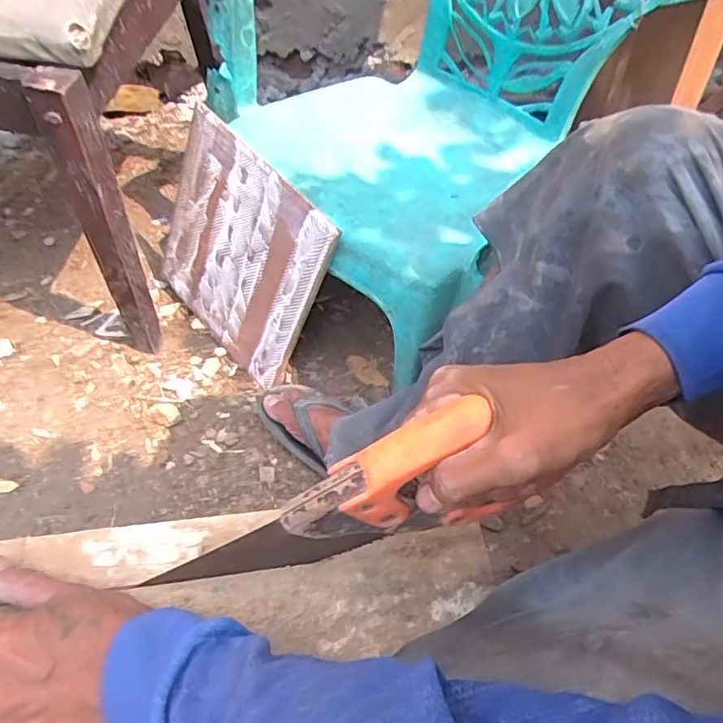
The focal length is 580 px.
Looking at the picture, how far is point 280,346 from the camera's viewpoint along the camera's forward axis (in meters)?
0.777

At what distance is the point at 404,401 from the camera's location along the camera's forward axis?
676 mm

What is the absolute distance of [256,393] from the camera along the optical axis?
2.705 feet

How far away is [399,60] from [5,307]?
2.994 feet

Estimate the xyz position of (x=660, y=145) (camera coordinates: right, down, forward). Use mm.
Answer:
(225, -163, 442)

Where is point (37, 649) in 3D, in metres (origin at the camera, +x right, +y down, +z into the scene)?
(-0.177, 0.158, 0.318)

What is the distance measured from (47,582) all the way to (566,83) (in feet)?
2.613

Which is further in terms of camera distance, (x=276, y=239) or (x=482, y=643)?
(x=276, y=239)

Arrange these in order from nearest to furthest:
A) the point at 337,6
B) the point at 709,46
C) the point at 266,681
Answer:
1. the point at 266,681
2. the point at 709,46
3. the point at 337,6

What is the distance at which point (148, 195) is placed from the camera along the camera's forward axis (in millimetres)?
1022

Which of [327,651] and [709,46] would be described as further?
[709,46]

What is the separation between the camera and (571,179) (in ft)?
1.627

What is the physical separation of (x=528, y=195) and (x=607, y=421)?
0.302 meters

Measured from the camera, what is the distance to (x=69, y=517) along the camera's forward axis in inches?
28.88

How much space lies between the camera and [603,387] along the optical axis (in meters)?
0.306

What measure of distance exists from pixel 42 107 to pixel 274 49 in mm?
732

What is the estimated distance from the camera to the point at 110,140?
106.1cm

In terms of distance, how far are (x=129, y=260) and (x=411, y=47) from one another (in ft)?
2.742

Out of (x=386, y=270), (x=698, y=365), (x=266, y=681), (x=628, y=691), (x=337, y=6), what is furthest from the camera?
(x=337, y=6)

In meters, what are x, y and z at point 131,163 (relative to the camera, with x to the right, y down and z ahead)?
(-0.415, -0.358, 1.046)

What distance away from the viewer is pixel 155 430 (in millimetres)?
786

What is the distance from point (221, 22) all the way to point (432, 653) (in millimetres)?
727

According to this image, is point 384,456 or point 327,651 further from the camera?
point 327,651
